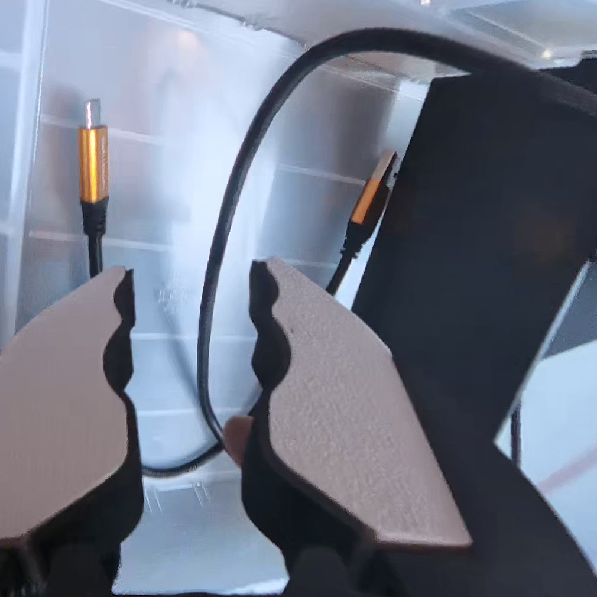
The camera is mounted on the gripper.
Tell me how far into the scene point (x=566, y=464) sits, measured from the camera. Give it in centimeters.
28.2 centimeters
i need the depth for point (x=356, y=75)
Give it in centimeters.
17.8 centimeters
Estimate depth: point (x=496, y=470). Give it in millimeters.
79 millimeters
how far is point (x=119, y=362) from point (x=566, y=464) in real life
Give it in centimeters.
26.4 centimeters
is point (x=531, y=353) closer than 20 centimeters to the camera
yes
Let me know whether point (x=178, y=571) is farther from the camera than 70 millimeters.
yes
